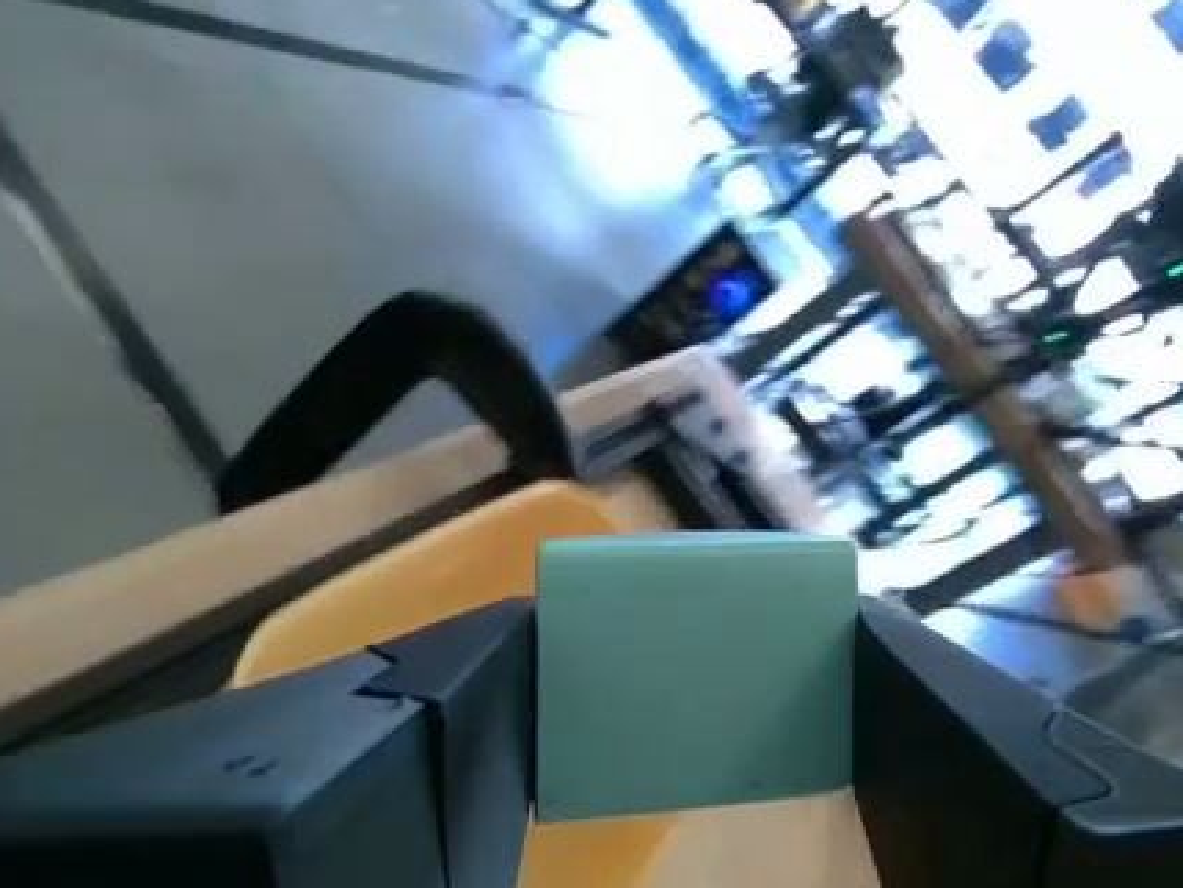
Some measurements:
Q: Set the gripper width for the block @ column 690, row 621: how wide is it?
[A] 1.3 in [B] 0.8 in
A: A
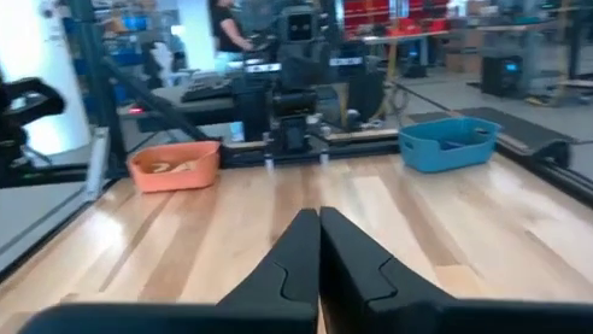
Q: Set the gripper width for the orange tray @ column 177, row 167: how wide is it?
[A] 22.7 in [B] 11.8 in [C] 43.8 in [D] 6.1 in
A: D
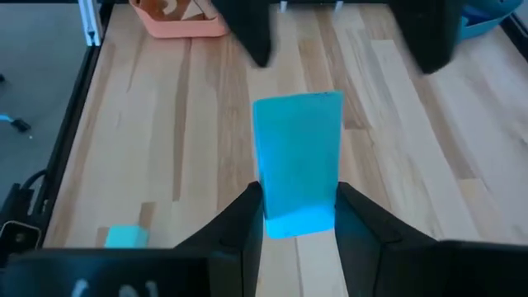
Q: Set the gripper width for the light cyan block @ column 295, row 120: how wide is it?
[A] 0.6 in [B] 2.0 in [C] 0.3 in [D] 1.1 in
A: D
